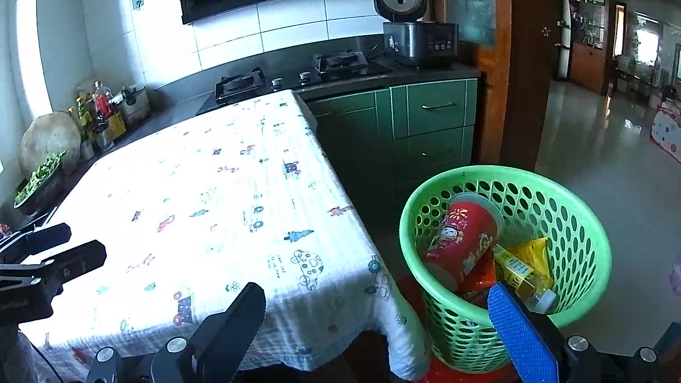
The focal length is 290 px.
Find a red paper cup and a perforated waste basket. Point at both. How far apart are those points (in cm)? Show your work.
Red paper cup: at (462, 245), depth ≈ 33.7 cm
Perforated waste basket: at (507, 252), depth ≈ 40.9 cm
Difference in the image plane ≈ 10.1 cm
Depth difference = 40.9 - 33.7 = 7.2 cm
Total distance = √(difference in the image plane² + depth difference²) = √(10.1² + 7.2²) = 12.4 cm
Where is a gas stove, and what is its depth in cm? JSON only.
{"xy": [291, 76], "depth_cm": 111.3}
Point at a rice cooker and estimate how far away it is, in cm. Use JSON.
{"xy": [418, 36], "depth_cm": 94.9}
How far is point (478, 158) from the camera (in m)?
1.293
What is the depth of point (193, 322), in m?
0.223
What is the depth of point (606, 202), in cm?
145.7
